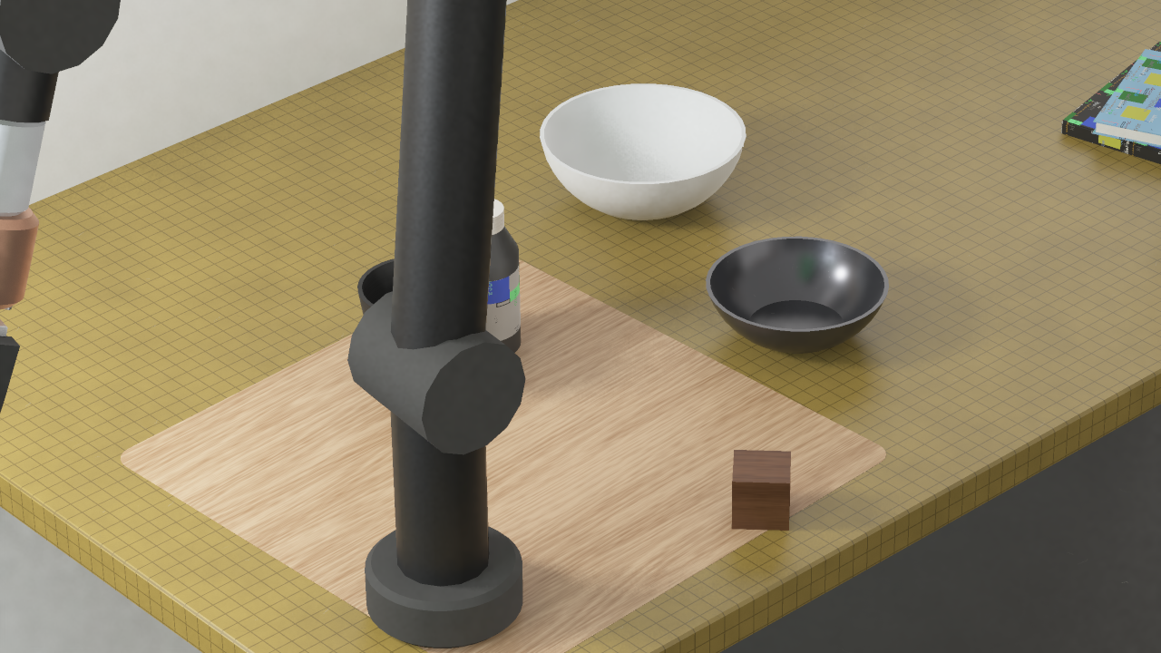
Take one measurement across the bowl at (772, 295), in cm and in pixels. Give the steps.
Real size ≈ 12.0 cm
Edges: (709, 295), (886, 295)
Apparent size = 886 − 709 = 177 px
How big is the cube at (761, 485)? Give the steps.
Real size ≈ 5.0 cm
Edges: (760, 528), (762, 450)
Apparent size = √((762 − 760)² + (528 − 450)²) = 78 px
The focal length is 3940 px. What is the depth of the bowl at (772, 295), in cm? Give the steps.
Depth = focal length × real size / apparent size = 3940 × 12.0 / 177 = 267.1 cm
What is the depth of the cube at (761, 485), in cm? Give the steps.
Depth = focal length × real size / apparent size = 3940 × 5.0 / 78 = 252.6 cm
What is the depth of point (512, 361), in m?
2.326
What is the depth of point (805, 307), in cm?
272.4
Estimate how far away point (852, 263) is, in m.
2.724
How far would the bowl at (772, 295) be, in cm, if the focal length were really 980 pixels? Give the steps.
Depth = focal length × real size / apparent size = 980 × 12.0 / 177 = 66.4 cm
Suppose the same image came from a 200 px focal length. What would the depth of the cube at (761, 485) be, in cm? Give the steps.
Depth = focal length × real size / apparent size = 200 × 5.0 / 78 = 12.8 cm
